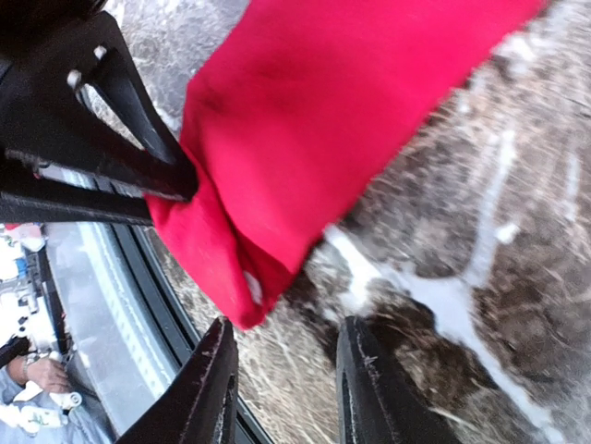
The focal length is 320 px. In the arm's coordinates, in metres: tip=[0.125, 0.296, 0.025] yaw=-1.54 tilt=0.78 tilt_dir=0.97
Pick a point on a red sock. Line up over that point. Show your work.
Red sock: pixel (317, 90)
Going straight down, the gripper lands at: (329, 310)
Gap right in the picture ≈ -0.001 m
Gap up in the picture ≈ 0.065 m
Picture right, in the arm's axes = (cos(yaw), sin(yaw)) = (cos(-1.54), sin(-1.54)) = (0.031, -1.000)
Picture up, in the arm's axes = (-sin(yaw), cos(yaw)) = (1.000, 0.031)
Move = gap right × picture right + gap up × picture up = -0.001 × (0.031, -1.000) + 0.065 × (1.000, 0.031) = (0.065, 0.003) m
Target = tip + move = (0.125, 0.296) + (0.065, 0.003) = (0.190, 0.299) m
Length of the move = √(0.065² + 0.003²) = 0.065 m
Lined up before moving (within 0.02 m)? 0.065 ≥ 0.02, so no
